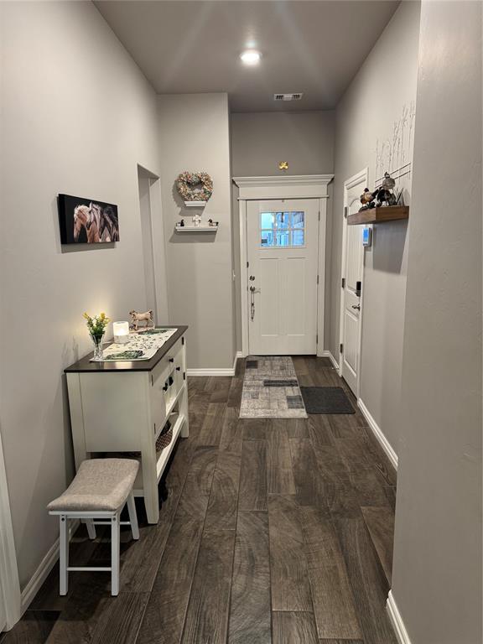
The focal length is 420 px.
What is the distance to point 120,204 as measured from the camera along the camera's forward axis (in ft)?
9.83

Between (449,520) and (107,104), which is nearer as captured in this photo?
(449,520)

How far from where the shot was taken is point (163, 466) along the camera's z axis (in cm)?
243

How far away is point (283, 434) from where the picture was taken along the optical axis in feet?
10.7

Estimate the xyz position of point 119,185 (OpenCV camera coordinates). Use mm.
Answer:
(-867, -968, 2973)

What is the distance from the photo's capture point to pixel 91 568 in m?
1.74

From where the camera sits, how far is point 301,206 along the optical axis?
16.5ft

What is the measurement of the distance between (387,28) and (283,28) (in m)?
0.71

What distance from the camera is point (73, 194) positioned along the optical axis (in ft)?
7.36

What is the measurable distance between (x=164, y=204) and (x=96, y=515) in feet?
11.0

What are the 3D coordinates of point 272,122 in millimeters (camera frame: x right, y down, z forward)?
(365, -2309, 4852)

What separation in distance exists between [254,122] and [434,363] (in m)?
4.39

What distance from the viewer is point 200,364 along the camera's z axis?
4680mm

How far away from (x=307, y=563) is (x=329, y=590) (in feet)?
0.56

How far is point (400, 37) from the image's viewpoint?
261 cm

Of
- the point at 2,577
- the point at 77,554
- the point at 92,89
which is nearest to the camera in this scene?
the point at 2,577

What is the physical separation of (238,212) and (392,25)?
8.50 ft

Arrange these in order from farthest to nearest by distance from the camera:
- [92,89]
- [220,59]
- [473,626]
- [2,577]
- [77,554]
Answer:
[220,59] > [92,89] > [77,554] > [2,577] > [473,626]

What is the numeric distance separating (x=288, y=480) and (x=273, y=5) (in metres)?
2.96

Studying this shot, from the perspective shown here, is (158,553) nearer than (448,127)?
No

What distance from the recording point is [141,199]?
428cm

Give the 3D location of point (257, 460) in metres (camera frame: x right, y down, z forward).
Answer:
(0.11, 0.96, 2.89)
